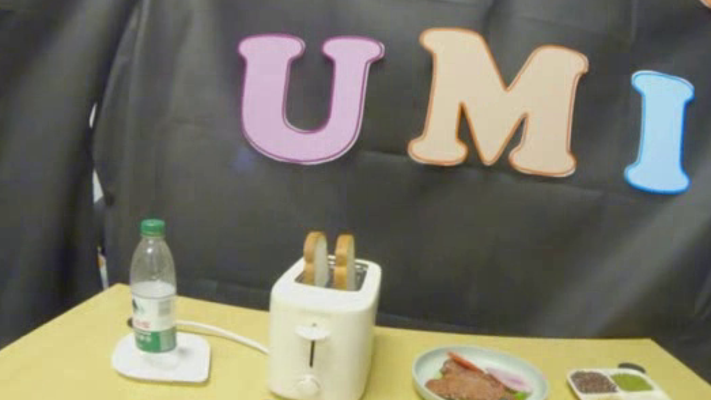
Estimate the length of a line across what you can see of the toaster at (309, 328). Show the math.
True size: about 12.3 cm
Opposite edges: (270, 324), (373, 336)
Size in pixels = sqrt((373 - 270)^2 + (336 - 324)^2) = 104 px
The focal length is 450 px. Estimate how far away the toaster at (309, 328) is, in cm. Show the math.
Distance = focal length * true size / size in pixels = 450 * 12.3 / 104 = 53.2 cm
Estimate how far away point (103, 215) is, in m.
0.911
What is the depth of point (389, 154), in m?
0.873
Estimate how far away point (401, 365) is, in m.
0.669
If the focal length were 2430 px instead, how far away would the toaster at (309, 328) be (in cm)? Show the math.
Distance = focal length * true size / size in pixels = 2430 * 12.3 / 104 = 287.4 cm
